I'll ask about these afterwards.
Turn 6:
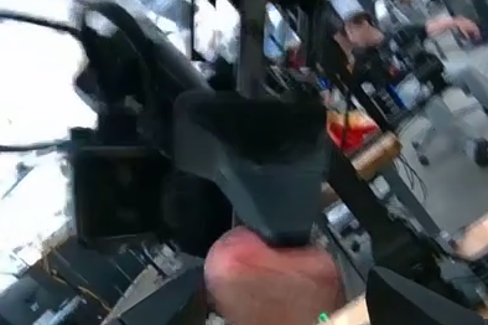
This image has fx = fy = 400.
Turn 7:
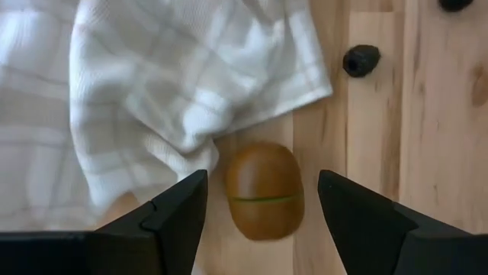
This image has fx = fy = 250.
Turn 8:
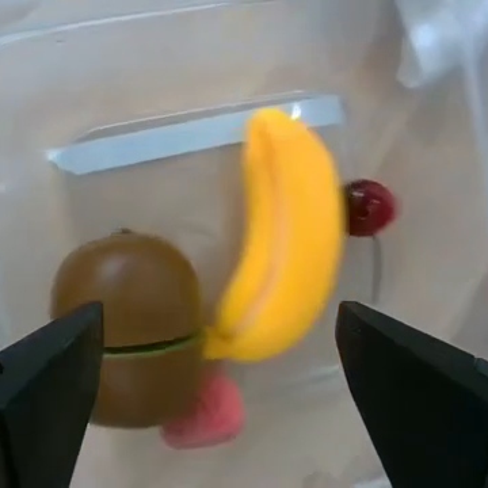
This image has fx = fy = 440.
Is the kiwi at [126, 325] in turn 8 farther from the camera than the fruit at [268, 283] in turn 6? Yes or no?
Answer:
yes
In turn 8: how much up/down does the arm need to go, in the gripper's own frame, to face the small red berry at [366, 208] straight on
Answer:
up: 11 millimeters
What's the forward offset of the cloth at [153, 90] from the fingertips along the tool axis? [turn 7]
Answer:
about 55 millimeters
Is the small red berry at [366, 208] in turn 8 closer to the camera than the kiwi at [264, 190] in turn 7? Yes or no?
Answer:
no
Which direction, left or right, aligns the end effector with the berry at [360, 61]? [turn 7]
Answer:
right
